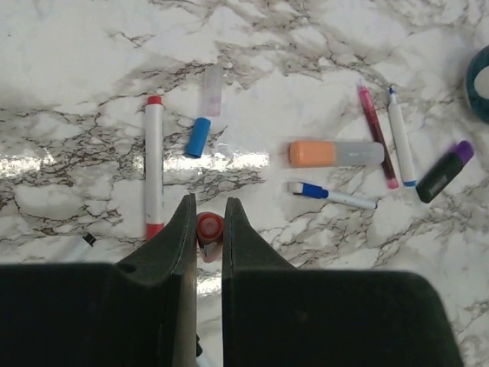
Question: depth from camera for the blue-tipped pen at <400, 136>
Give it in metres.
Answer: Around 0.373 m

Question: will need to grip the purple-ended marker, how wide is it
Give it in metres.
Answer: Around 0.027 m

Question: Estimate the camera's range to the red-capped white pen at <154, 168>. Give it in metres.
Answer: Around 0.249 m

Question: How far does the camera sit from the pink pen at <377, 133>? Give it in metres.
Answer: Around 0.358 m

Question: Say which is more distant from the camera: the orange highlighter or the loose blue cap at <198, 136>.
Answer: The orange highlighter

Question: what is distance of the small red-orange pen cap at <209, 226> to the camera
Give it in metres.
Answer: Around 0.109 m

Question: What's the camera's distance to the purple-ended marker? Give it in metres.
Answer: Around 0.398 m

